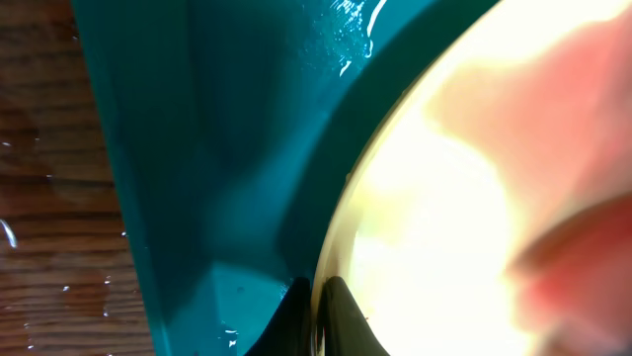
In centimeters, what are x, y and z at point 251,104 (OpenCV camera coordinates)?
(-1.5, -1.7, 7.4)

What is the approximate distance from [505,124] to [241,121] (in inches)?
2.79

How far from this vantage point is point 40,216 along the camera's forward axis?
8.3cm

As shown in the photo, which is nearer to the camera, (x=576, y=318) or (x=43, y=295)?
(x=43, y=295)

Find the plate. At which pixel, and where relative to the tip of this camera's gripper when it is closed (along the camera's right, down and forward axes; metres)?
(445, 198), offset (0.037, -0.028, -0.005)

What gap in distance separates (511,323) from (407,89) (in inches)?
3.98

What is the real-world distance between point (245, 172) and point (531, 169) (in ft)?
0.28

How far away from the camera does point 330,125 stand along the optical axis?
7.8 centimetres

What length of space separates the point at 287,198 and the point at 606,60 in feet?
0.30

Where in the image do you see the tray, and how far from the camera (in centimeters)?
[197,148], 7.7 centimeters

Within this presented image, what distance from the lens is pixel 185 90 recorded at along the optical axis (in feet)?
0.23

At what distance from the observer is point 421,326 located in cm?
10.8

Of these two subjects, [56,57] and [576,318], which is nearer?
[56,57]

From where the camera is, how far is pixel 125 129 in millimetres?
74

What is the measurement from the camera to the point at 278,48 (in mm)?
70

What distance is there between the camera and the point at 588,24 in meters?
0.08

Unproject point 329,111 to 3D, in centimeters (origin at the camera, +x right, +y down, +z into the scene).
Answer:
(0.3, -1.6, 7.7)

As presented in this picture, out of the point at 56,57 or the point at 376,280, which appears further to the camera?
the point at 376,280

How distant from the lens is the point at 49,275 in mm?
90
